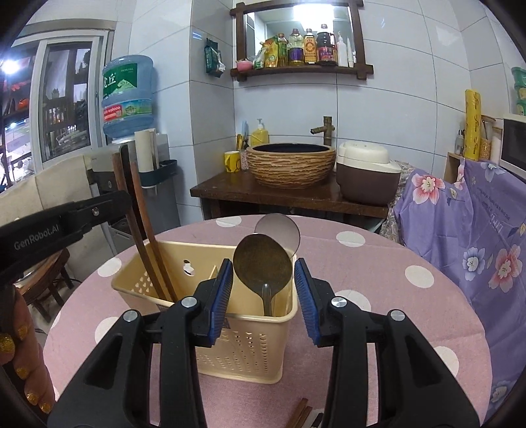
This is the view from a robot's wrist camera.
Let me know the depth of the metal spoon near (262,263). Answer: Depth: 12 cm.
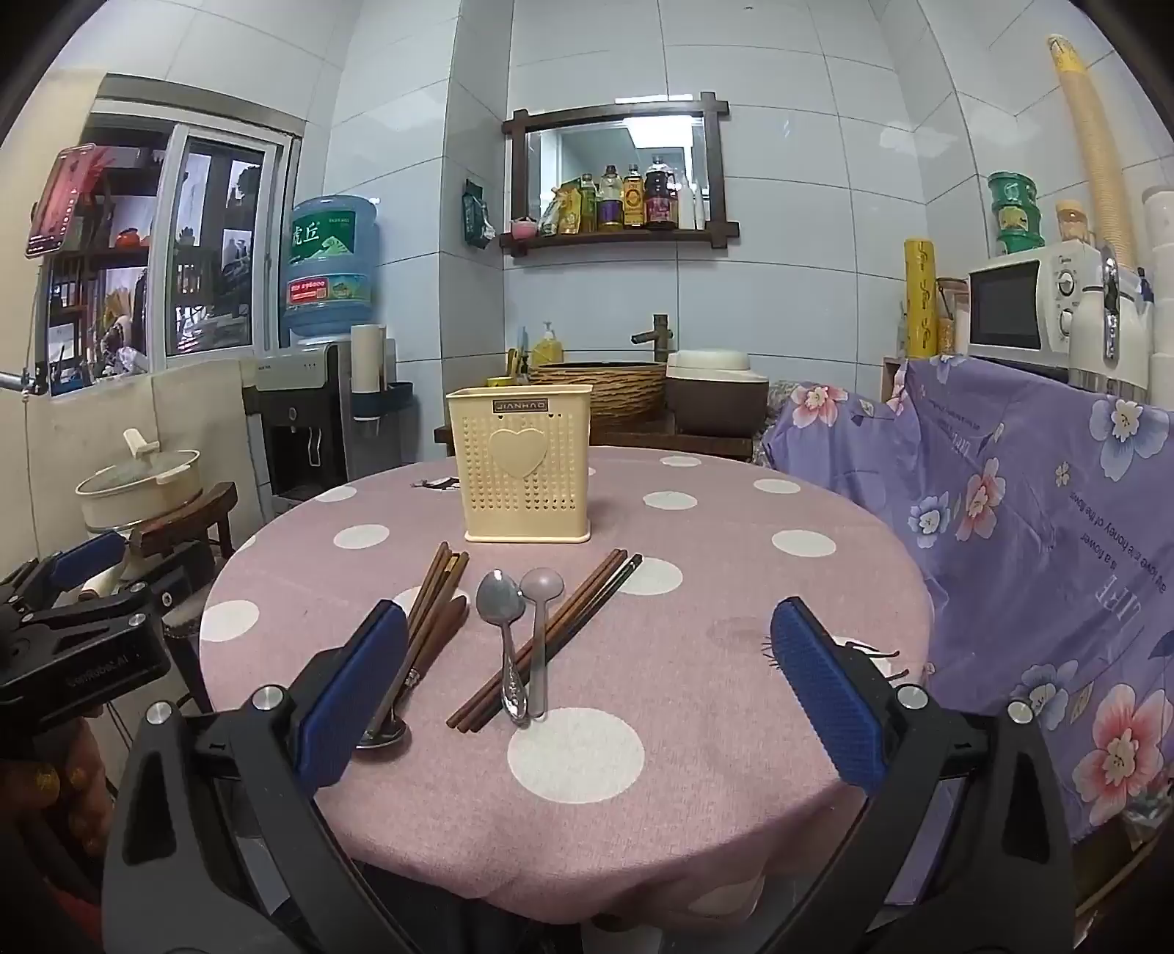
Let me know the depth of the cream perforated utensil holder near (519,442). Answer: Depth: 43 cm.
